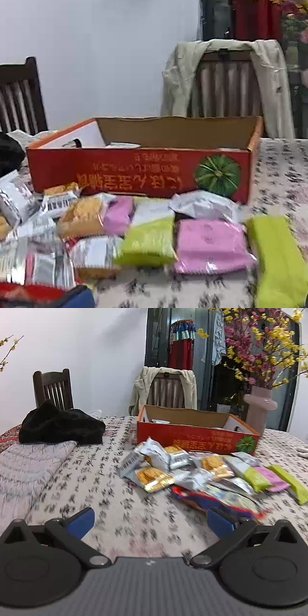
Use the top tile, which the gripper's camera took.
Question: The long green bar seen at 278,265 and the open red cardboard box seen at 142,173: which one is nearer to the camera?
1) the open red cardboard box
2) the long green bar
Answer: 2

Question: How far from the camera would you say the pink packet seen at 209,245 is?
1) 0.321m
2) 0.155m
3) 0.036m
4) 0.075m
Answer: 1

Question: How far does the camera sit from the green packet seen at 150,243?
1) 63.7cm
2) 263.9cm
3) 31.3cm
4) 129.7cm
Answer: 3

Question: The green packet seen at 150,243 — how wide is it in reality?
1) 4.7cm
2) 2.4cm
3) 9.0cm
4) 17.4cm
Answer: 1

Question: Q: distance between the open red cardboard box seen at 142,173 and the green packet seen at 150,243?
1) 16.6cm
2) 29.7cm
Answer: 1

